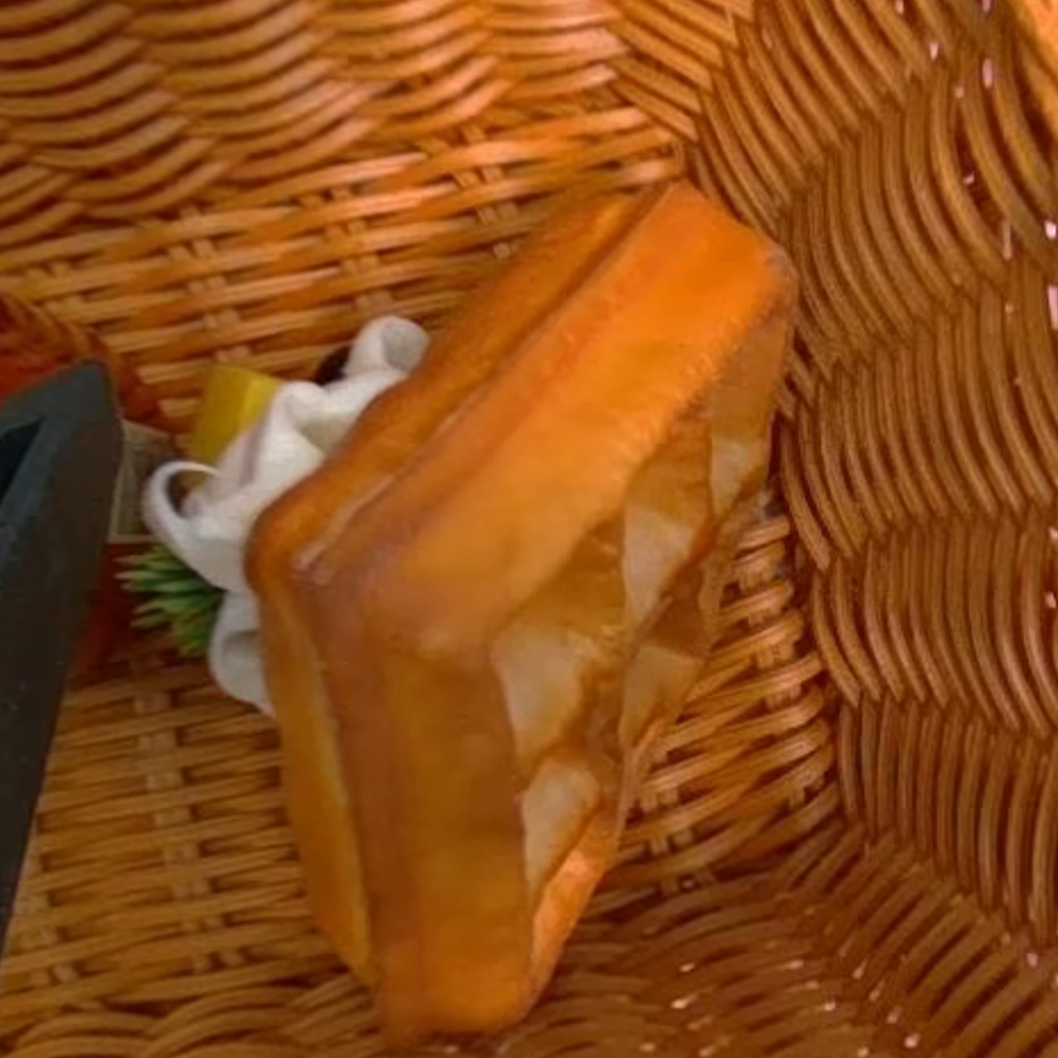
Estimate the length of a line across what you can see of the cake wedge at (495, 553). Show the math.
Real span ≈ 10.6 cm
Edge pixels: (322, 932), (663, 187)
Apparent span = sqrt((663 - 322)^2 + (932 - 187)^2) = 819 px
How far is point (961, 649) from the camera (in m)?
0.181
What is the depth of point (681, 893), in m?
0.223
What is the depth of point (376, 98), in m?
0.215
